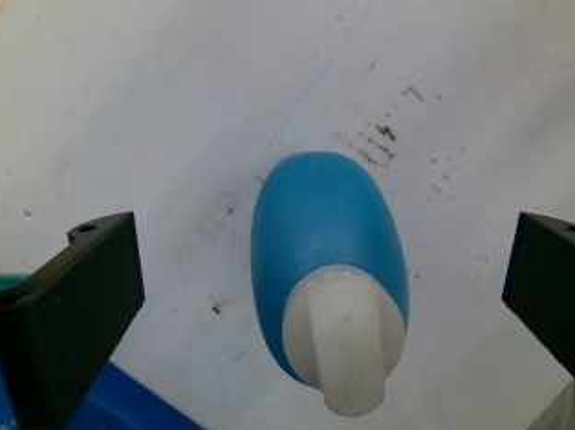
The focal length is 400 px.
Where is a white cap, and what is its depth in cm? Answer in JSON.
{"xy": [343, 324], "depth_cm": 9.8}
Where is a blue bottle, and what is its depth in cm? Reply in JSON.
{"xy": [326, 253], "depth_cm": 11.9}
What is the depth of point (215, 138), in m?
0.28
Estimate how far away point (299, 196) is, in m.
0.13
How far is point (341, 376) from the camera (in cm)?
9.9
